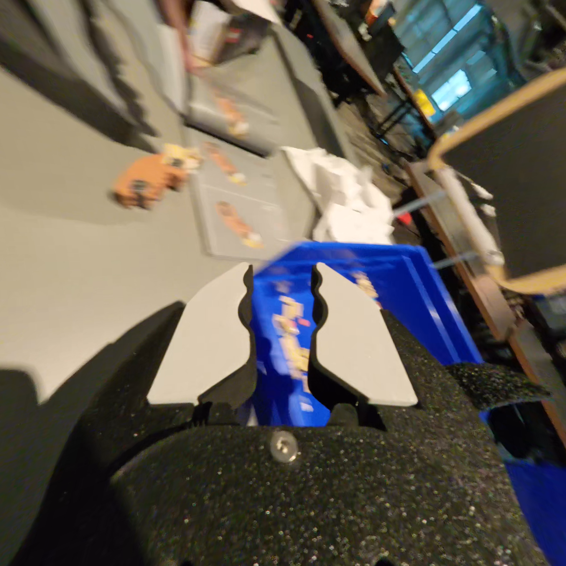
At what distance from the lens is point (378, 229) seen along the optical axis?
1.464ft

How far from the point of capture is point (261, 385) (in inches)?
8.83

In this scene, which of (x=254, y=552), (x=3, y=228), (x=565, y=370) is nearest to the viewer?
(x=254, y=552)

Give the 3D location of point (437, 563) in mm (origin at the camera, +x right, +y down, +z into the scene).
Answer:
(24, 43, 37)

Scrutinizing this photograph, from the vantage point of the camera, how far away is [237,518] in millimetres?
41

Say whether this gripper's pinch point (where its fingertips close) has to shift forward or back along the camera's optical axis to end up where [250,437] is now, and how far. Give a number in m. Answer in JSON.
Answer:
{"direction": "back", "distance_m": 0.093}

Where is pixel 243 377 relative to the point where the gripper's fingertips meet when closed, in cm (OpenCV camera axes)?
(-1.2, 3.8, -7.4)

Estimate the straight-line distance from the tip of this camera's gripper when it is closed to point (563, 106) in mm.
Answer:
589

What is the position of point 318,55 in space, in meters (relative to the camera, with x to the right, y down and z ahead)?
(0.355, -2.276, 2.374)

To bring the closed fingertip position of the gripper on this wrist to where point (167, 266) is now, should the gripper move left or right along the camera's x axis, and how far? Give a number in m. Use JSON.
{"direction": "left", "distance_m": 0.104}

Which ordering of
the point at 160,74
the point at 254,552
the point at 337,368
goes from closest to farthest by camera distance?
the point at 254,552 → the point at 337,368 → the point at 160,74

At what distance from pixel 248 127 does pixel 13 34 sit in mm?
224

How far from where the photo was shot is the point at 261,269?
19.0cm

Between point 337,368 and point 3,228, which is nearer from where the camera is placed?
point 337,368

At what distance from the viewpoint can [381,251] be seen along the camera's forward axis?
0.285 m

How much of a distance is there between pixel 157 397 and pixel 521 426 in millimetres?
2125

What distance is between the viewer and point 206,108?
11.30 inches

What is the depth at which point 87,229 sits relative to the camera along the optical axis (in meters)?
0.188

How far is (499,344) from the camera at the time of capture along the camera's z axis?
4.811 ft

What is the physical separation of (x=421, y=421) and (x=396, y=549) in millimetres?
27

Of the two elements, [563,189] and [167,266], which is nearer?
[167,266]

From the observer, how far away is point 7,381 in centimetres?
13.3

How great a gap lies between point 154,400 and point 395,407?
0.062m

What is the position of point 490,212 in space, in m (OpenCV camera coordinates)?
(0.362, -0.123, 0.414)

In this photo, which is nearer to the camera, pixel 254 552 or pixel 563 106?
pixel 254 552

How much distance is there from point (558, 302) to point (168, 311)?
245.4 centimetres

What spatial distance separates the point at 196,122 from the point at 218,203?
10.8 cm
